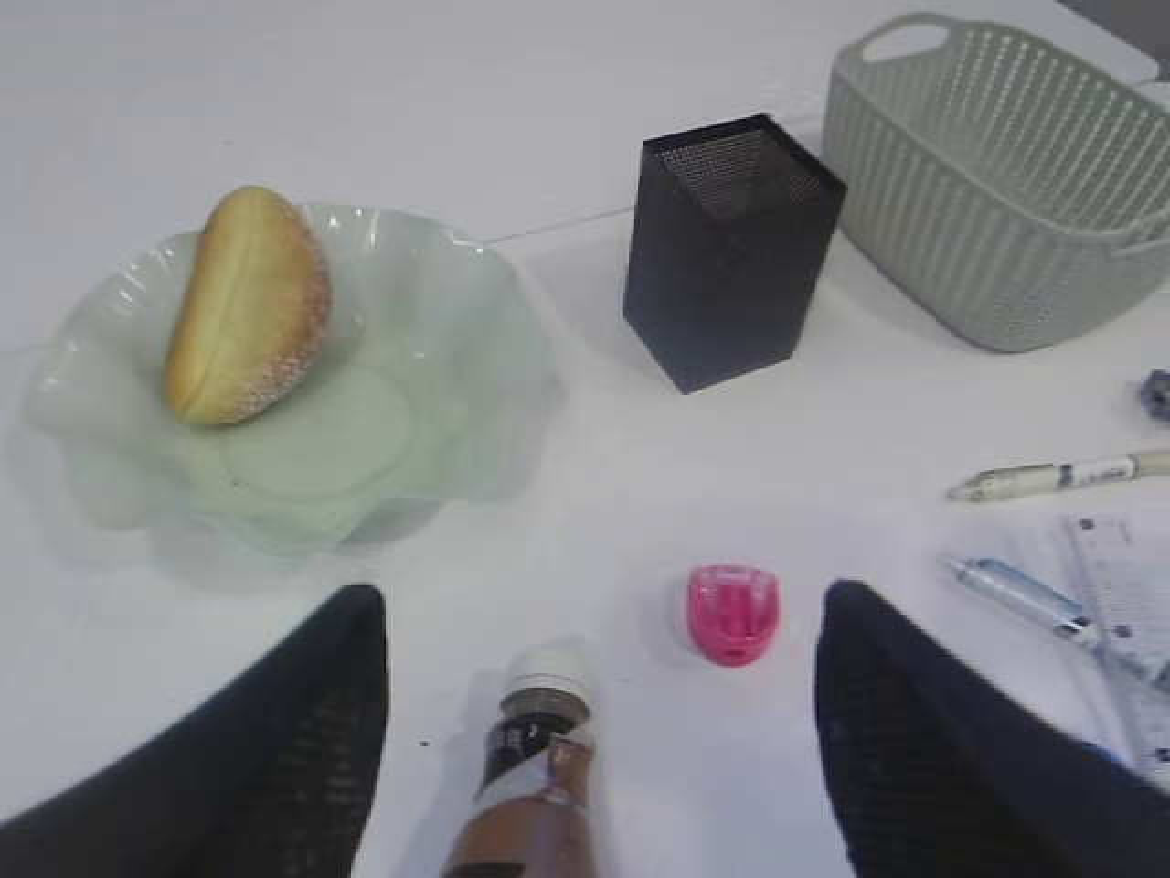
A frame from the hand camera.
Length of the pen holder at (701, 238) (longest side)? The maximum extent of the pen holder at (701, 238) is roughly 13.3 cm.
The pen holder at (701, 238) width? The real-world width of the pen holder at (701, 238) is close to 9.4 cm.
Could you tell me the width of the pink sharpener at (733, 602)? Measured across, the pink sharpener at (733, 602) comes to 3.7 cm.
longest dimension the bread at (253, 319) Lengthwise, the bread at (253, 319) comes in at around 10.8 cm.
